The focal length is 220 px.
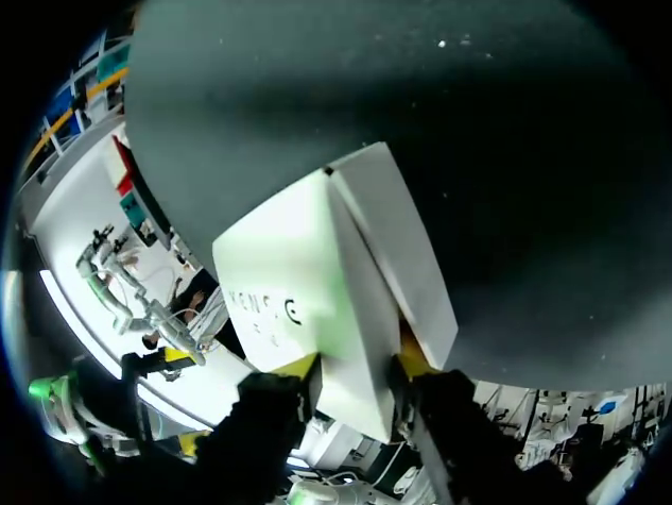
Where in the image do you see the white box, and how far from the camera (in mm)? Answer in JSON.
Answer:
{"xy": [338, 285], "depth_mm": 86}

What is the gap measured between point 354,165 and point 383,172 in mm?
18

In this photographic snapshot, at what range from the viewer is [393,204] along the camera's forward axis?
9.2 cm

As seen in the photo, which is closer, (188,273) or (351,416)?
(351,416)

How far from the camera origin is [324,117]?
0.319 feet

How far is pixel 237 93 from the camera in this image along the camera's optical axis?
11.1cm

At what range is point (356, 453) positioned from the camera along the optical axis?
3.623m

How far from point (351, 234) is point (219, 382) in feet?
11.123

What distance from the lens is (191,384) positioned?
2068mm

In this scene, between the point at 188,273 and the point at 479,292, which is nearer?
the point at 479,292

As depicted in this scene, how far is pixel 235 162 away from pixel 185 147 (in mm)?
113

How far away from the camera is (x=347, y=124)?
94 millimetres

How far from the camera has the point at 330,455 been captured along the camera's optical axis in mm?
3145

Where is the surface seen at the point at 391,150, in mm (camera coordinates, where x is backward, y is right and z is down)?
(-92, 24, -47)

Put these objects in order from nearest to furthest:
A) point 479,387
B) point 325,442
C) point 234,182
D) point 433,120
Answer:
point 433,120, point 234,182, point 479,387, point 325,442

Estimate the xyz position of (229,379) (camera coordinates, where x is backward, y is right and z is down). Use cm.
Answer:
(-258.3, -158.5, 178.3)

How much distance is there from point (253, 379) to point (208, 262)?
1.823 ft

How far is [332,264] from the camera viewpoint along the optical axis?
84 mm
